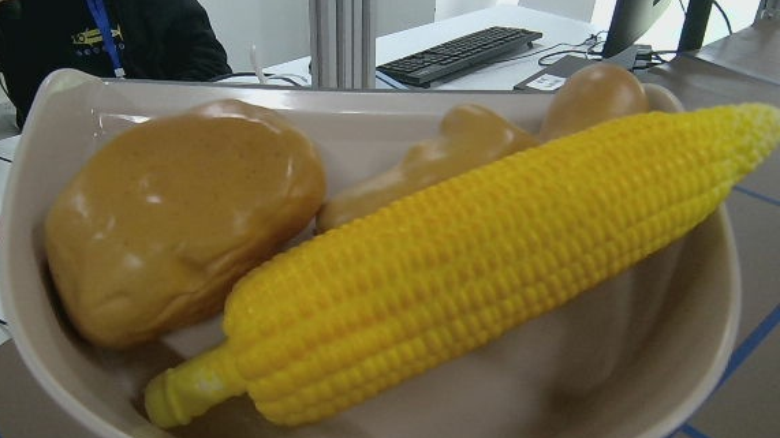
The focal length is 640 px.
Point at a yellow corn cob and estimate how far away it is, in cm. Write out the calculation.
Position in the image: (422, 280)
Edge pixels: (429, 189), (497, 335)
Size in the image = sqrt((497 - 429)**2 + (335 - 189)**2) = 161 px
Physical size ~ 4.3 cm
Distance from the camera = focal length * physical size / size in the image = 640 * 4.3 / 161 = 17.1 cm
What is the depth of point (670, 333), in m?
0.191
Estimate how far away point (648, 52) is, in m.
1.230
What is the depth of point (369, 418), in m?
0.197
